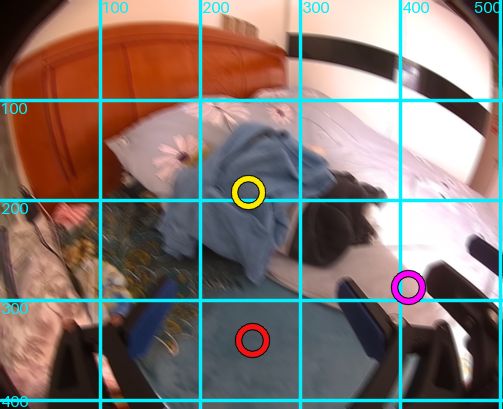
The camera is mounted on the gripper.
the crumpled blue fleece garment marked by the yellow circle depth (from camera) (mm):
314
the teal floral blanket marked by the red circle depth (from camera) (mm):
261
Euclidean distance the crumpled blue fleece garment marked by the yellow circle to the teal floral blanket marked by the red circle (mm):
238
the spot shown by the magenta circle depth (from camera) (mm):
297
